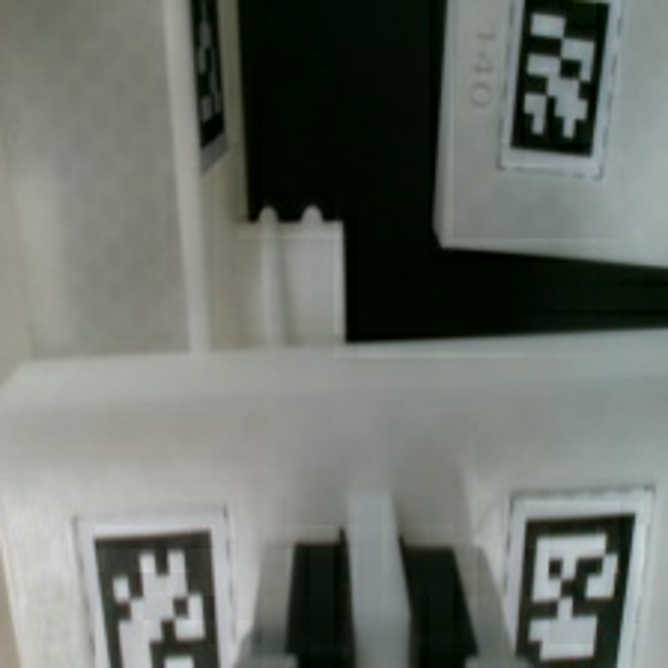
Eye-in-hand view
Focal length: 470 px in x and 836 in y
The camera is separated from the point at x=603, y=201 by 116 millimeters.
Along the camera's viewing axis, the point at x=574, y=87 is 112 millimeters out.
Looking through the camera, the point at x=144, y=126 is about 122 millimeters away.
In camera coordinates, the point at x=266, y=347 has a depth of 93 millimeters.
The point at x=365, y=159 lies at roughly 126 millimeters from the camera.
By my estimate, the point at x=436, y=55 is 122 millimeters from the camera.
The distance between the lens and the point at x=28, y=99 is 121 millimeters.
